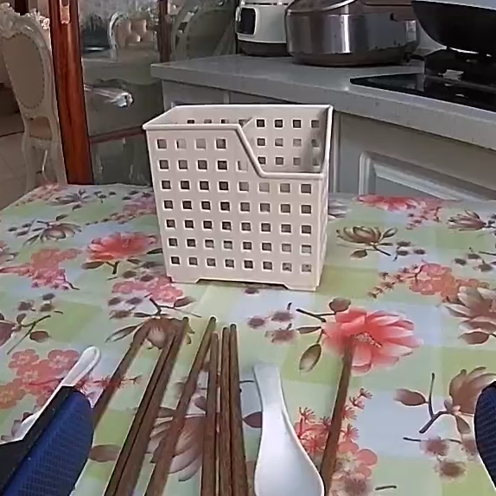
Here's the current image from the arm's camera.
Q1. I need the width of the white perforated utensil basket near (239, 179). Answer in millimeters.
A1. 146 millimeters.

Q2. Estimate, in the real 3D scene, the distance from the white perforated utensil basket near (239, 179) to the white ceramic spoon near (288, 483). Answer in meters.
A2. 0.247 meters.

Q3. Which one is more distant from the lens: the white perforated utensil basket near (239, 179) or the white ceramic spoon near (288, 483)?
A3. The white perforated utensil basket.

